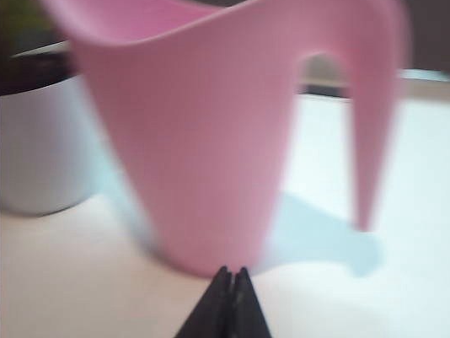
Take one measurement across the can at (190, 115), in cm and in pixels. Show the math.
True span: about 19.5 cm
Edge pixels: (173, 262), (204, 5)
Apparent span = sqrt((204 - 173)^2 + (262 - 5)^2) = 259 px
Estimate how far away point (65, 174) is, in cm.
35.3
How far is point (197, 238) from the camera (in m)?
0.265
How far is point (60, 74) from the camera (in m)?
0.335
